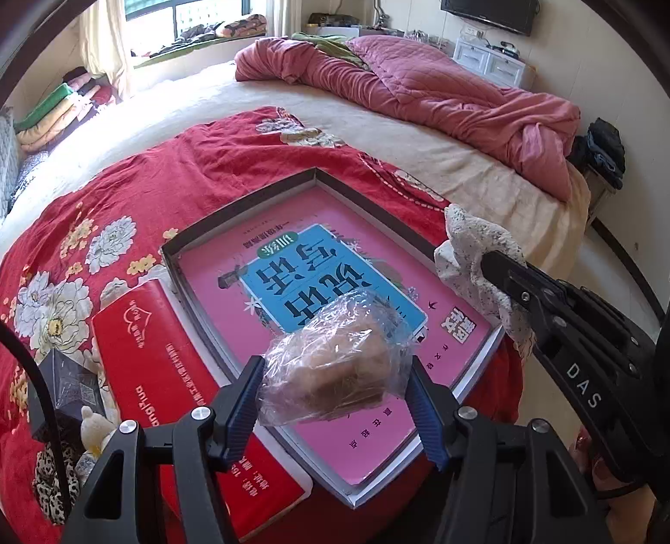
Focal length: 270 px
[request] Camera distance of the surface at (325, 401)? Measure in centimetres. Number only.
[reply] 9.1
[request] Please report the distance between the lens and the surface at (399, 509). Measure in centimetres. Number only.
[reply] 15.4
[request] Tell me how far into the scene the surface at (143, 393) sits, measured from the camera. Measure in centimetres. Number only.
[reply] 11.1
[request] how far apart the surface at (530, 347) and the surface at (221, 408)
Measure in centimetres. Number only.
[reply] 35.2
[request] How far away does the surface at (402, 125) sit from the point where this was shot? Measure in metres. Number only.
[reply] 0.555
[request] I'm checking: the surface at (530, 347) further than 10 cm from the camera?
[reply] Yep.
